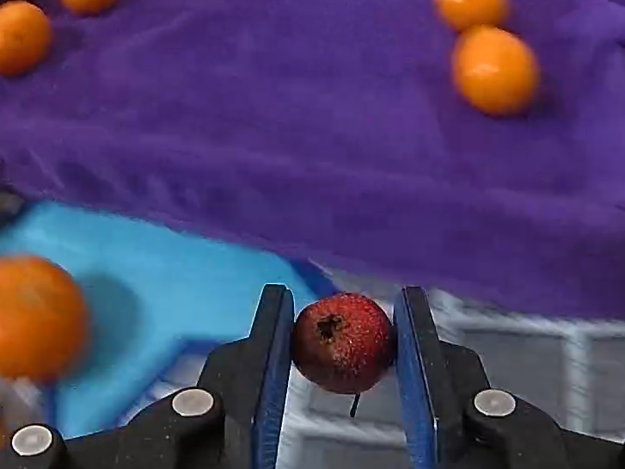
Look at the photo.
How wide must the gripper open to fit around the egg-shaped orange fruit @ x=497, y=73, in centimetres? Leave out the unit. 3.5
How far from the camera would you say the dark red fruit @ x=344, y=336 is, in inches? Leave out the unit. 4.2
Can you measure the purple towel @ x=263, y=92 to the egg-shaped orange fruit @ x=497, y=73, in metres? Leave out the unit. 0.094
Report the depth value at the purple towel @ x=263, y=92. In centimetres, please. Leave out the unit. 21.4
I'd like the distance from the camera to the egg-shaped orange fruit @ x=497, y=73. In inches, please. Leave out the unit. 7.5
